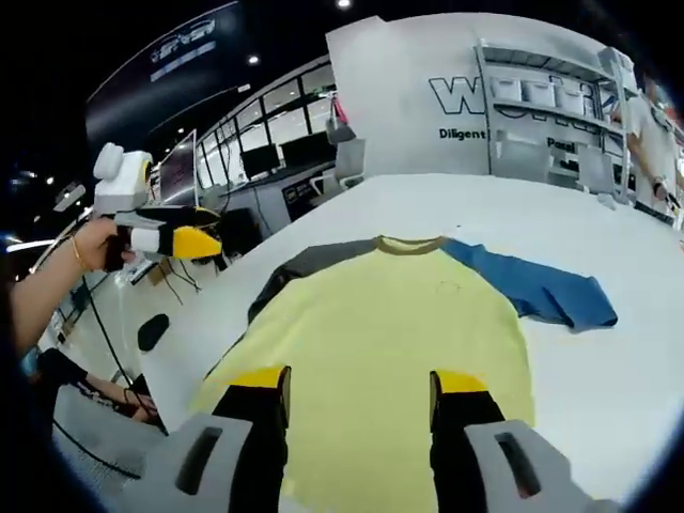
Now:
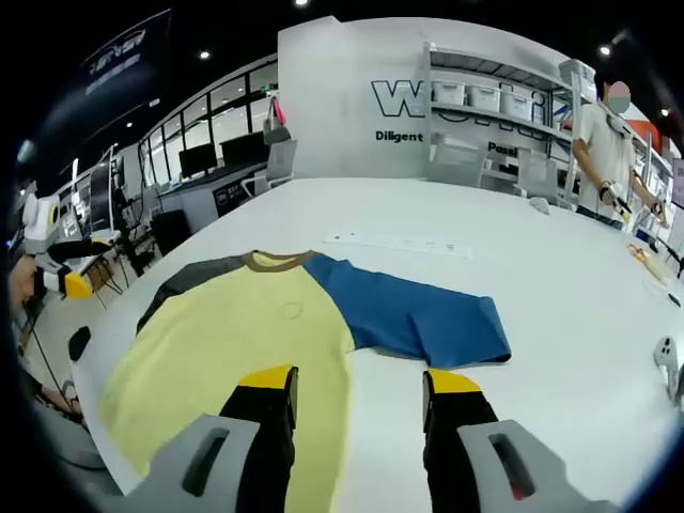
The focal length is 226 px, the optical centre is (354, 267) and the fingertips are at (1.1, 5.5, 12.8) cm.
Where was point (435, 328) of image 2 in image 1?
[567, 299]
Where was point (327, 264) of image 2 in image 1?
[464, 248]
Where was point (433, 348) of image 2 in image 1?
[572, 315]
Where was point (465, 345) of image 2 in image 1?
[588, 312]
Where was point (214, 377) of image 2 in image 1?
[370, 357]
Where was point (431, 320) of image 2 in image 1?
[562, 293]
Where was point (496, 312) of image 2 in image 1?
[600, 288]
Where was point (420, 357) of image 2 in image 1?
[564, 322]
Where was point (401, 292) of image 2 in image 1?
[533, 271]
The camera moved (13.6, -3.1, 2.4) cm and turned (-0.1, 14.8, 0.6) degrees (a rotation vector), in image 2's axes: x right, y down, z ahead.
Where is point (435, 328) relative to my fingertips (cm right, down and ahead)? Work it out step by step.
Same point in image 1: (567, 299)
Lens distortion: too large to triangulate
Depth by eye: about 24.7 cm
Right of the camera: about 9.6 cm
Down from the camera: about 7.1 cm
Offset = (right, down, depth) - fingertips = (9.6, 7.1, 24.7) - (1.1, 5.5, 12.8) = (8.5, 1.6, 11.9) cm
Would closing now pinch that exact spot? no
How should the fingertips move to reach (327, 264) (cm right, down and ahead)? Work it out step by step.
Same point in image 1: (464, 248)
Lens distortion: too large to triangulate
Depth by eye: about 37.3 cm
Right of the camera = (x - centre x) * depth / focal length = (327 - 354) * 37.3 / 226 = -4.5 cm
Down from the camera = (y - centre y) * depth / focal length = (264 - 267) * 37.3 / 226 = -0.5 cm
Offset = (right, down, depth) - fingertips = (-4.5, -0.5, 37.3) - (1.1, 5.5, 12.8) = (-5.6, -6.0, 24.5) cm
Would closing now pinch that exact spot? no
